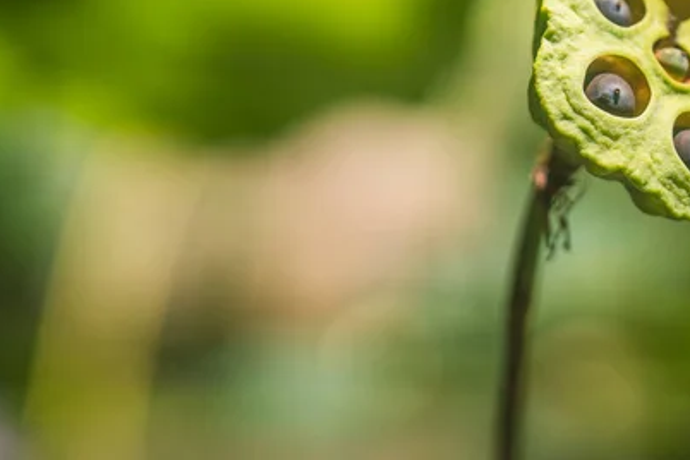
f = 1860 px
### Looking at this photo, what's the depth of the seed cavity at (617, 86)?
Approximately 391 millimetres.

### What's the depth of the lotus seed pod at (656, 86) in this frame?
400 millimetres, roughly.

### What's the 3D distance the surface at (582, 4) to the seed cavity at (617, 86)?
Looks like 20 millimetres.

### I want to know how far the surface at (582, 4) is from the camera.
Close to 396 millimetres.

### What depth does the camera see the surface at (593, 66) at?
That's 395 millimetres.

### Is it more than 160 millimetres from the camera to the surface at (574, 30)? (Y/N)
Y

